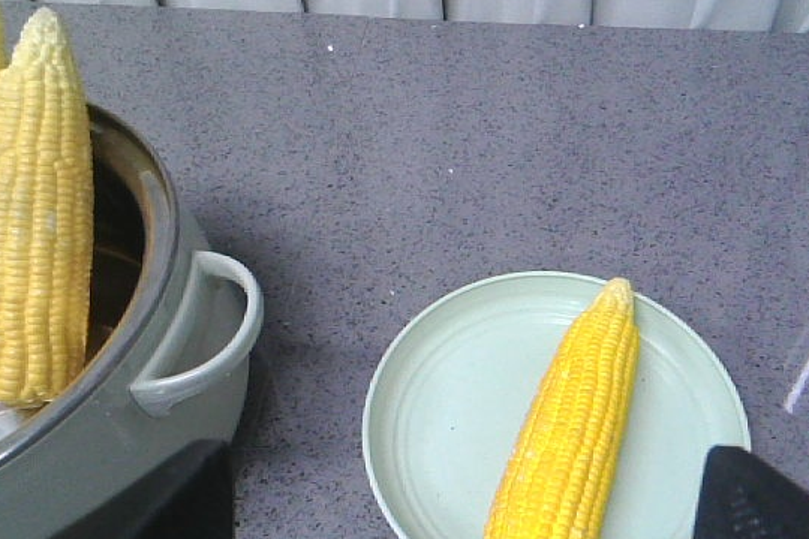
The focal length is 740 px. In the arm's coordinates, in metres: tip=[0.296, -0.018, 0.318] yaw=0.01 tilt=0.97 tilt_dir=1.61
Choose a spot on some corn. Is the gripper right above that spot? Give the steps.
Corn: pixel (547, 514)
Going straight down, the gripper lands: below the image
Error right in the image ≈ 0.027 m
Error up in the image ≈ 0.069 m
Image right, in the arm's axes = (cos(yaw), sin(yaw)) = (cos(0.01), sin(0.01)) = (1.000, 0.010)
Image up, in the arm's axes = (-sin(yaw), cos(yaw)) = (-0.010, 1.000)
Move = error right · image right + error up · image up = 0.027 · (1.000, 0.010) + 0.069 · (-0.010, 1.000) = (0.026, 0.069) m
Goal = tip + move = (0.296, -0.018) + (0.026, 0.069) = (0.322, 0.051) m
Length of the move = √(0.026² + 0.069²) = 0.074 m
Lined up (within 0.02 m)? 0.074 ≥ 0.02, so no
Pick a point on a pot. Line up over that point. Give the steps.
Pot: pixel (90, 466)
Going straight down, the gripper lands: below the image
Error right in the image ≈ -0.150 m
Error up in the image ≈ 0.068 m
Image right, in the arm's axes = (cos(yaw), sin(yaw)) = (cos(0.01), sin(0.01)) = (1.000, 0.010)
Image up, in the arm's axes = (-sin(yaw), cos(yaw)) = (-0.010, 1.000)
Move = error right · image right + error up · image up = -0.150 · (1.000, 0.010) + 0.068 · (-0.010, 1.000) = (-0.151, 0.067) m
Goal = tip + move = (0.296, -0.018) + (-0.151, 0.067) = (0.145, 0.049) m
Length of the move = √((-0.151)² + 0.067²) = 0.165 m
Lined up before moving (within 0.02 m)? 0.165 ≥ 0.02, so no
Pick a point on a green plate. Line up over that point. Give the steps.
Green plate: pixel (453, 387)
Going straight down, the gripper lands: below the image
Error right in the image ≈ -0.018 m
Error up in the image ≈ 0.154 m
Image right, in the arm's axes = (cos(yaw), sin(yaw)) = (cos(0.01), sin(0.01)) = (1.000, 0.010)
Image up, in the arm's axes = (-sin(yaw), cos(yaw)) = (-0.010, 1.000)
Move = error right · image right + error up · image up = -0.018 · (1.000, 0.010) + 0.154 · (-0.010, 1.000) = (-0.020, 0.154) m
Goal = tip + move = (0.296, -0.018) + (-0.020, 0.154) = (0.276, 0.136) m
Length of the move = √((-0.020)² + 0.154²) = 0.155 m
Lined up before moving (within 0.02 m)? 0.155 ≥ 0.02, so no
